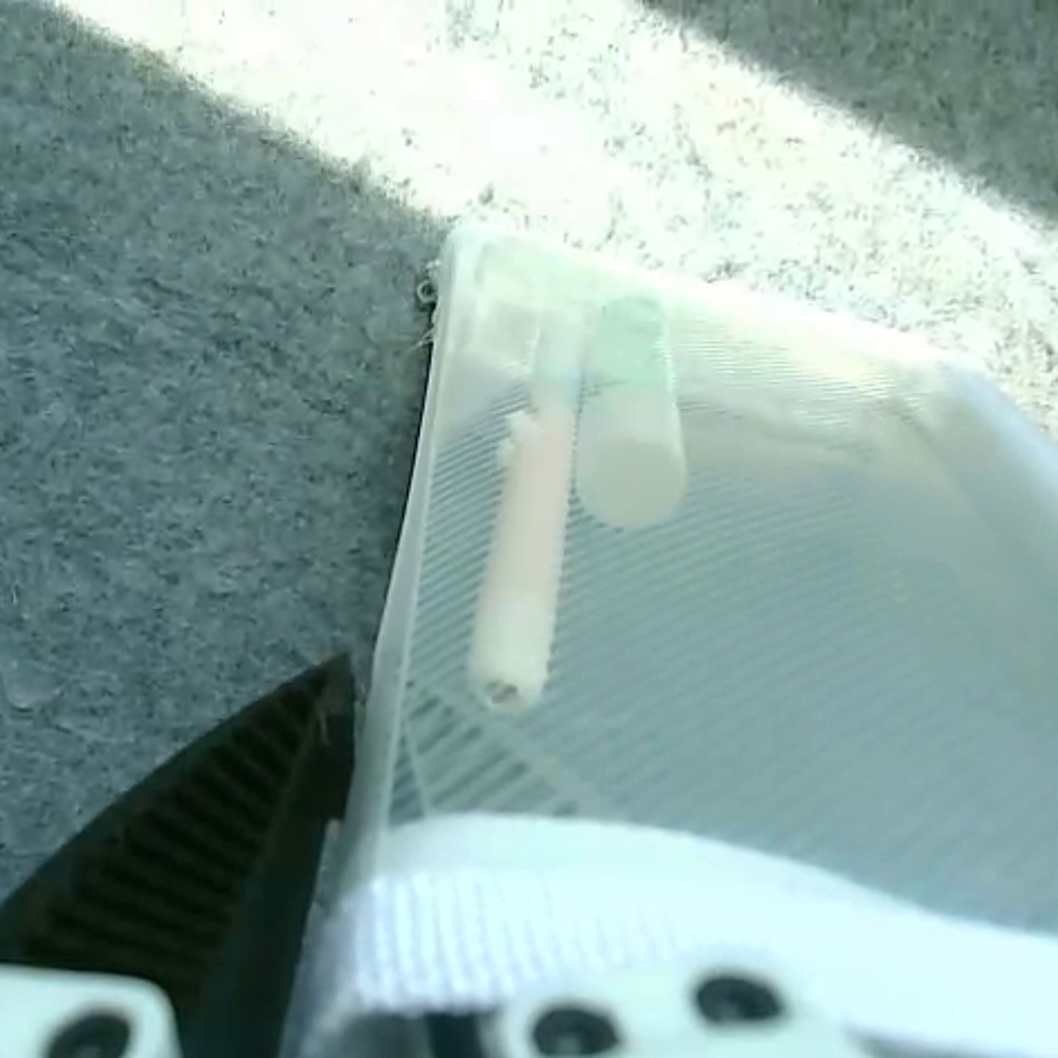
Estimate the distance between the camera and the cream stick at <524, 564>. Reply in plain English. 16.8 cm from the camera.
Grasp planning: width of the pale green cylinder at <632, 414>? Reply in plain English. I'd say 1.8 cm.
What distance separates the pouch at <744, 609> from the camera? Reply in plain English. That's 18.0 cm.
Range to the pale green cylinder at <632, 414>? Reply in plain English. It's about 18.6 cm away.
